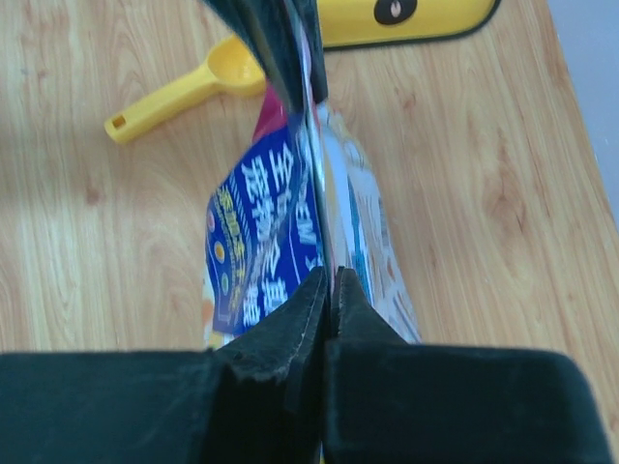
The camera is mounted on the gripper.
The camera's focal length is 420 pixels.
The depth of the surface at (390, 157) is 464 mm.
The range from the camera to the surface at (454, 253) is 456 mm.
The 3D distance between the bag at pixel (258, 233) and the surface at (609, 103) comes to 501 mm.
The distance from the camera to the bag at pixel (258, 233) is 215 mm.
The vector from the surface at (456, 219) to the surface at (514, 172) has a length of 102 mm.
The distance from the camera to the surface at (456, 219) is 464 mm.
